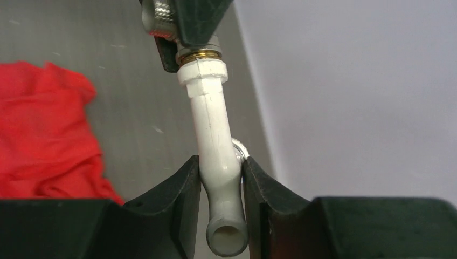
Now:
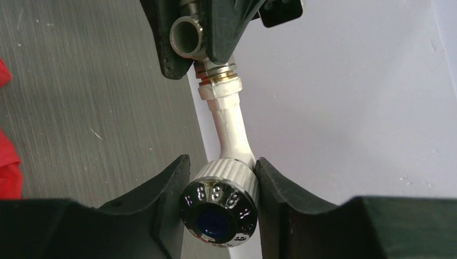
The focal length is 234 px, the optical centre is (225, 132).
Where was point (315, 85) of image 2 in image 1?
[387, 65]
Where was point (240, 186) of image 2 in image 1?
moved
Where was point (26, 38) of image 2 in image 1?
[106, 61]
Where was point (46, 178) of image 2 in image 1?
[121, 165]
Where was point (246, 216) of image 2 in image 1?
moved
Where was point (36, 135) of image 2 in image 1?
[114, 133]
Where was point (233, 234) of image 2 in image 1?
moved
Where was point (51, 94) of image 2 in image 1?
[124, 101]
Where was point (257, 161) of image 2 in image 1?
on the gripper
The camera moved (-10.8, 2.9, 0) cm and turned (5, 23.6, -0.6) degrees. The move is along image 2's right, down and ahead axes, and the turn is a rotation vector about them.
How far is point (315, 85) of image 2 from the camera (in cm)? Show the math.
Match in image 1: (387, 65)
Lens distortion: small
Without the rotation = (387, 65) rotated by (-5, -23.6, 0.6) degrees = (270, 97)
Disparity in x = 270 - 315 = -45 px
Pixels from centre = 270 - 225 = 45 px
Depth = (focal length * move right - pixels from centre * move ahead) / disparity = (234 * (-10.8) - 45 * 0) / (-45) = (-2527.2 - 0) / (-45) = -2527.2 / (-45) = 56.2 cm
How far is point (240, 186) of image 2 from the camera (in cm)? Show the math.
Match in image 1: it moved, so can't triangulate
Depth by eye ~ 10.9 cm
